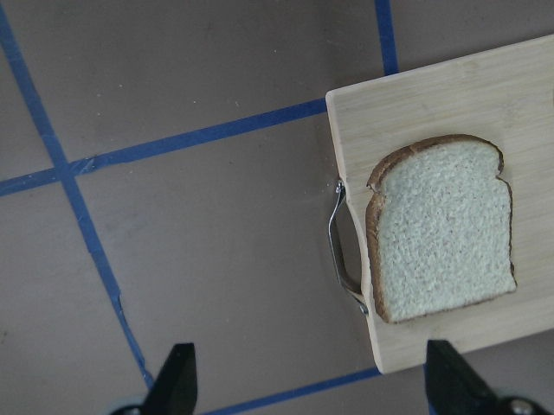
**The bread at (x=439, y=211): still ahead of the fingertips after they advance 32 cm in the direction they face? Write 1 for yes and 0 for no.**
0

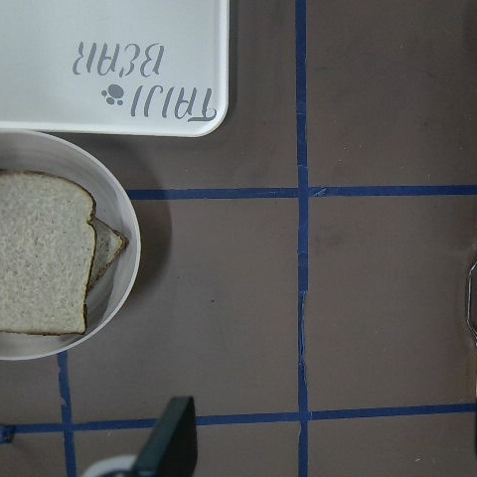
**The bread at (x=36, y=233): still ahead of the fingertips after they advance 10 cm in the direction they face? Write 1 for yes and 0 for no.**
1

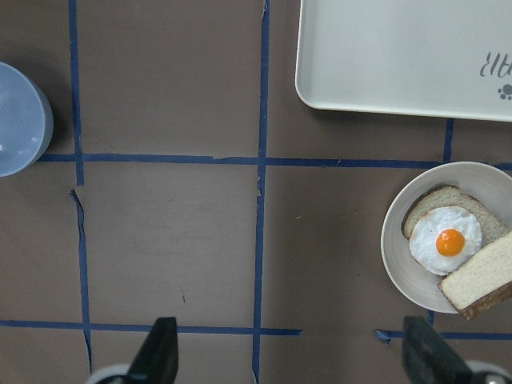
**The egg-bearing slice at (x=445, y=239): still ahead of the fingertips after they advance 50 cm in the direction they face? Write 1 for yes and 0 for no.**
0

